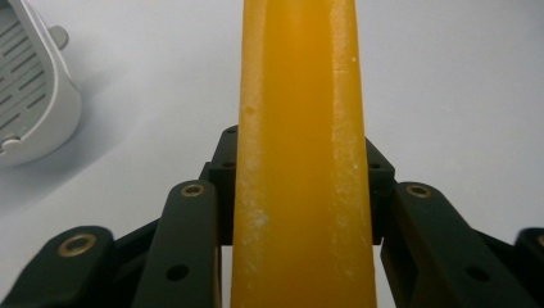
How much farther from the viewer is the spot at <196, 42> than the spot at <122, 148>, in centimetres? Digits only. -> 3.8
I wonder if the holder seen at <32, 95> is further away from the camera than the block seen at <302, 159>. -> yep
Work out whether the spot at <22, 189> or the spot at <257, 273> is the more distant one. -> spot at <22, 189>
Which one is less deep in the scene, the spot at <136, 276> or the spot at <116, 141>? -> spot at <136, 276>
